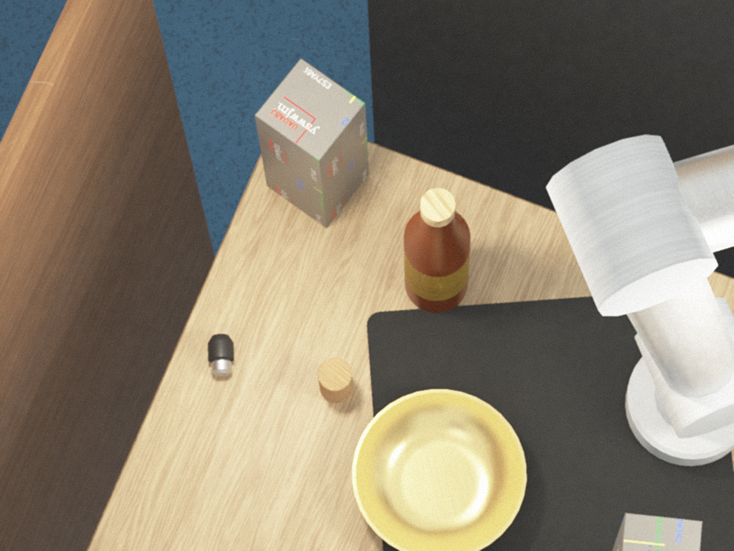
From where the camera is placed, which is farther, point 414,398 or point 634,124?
point 634,124

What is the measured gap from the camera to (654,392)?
2485 millimetres

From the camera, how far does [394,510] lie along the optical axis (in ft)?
8.181

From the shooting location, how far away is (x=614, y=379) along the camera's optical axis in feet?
8.314

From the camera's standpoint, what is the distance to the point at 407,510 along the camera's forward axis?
8.193ft

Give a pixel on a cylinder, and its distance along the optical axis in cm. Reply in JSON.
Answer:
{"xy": [336, 380], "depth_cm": 249.3}

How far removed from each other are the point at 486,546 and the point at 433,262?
262 mm

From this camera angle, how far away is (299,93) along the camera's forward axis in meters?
2.417

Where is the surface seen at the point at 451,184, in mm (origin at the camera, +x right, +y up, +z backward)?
(81, 86, -2595)

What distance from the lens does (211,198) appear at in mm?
3554

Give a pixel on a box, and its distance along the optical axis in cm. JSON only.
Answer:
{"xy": [313, 142], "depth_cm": 240.4}

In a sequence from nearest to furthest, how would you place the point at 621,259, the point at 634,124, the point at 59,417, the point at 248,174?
the point at 621,259 < the point at 59,417 < the point at 634,124 < the point at 248,174

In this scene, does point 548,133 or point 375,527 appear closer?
point 375,527

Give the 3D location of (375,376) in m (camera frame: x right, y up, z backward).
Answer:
(0.007, -0.095, -2.539)

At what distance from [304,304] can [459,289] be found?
0.153 m

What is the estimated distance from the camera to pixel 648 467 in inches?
98.78

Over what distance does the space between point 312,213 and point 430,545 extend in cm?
33.7

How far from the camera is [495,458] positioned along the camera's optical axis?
8.209 ft

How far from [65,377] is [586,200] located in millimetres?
1002
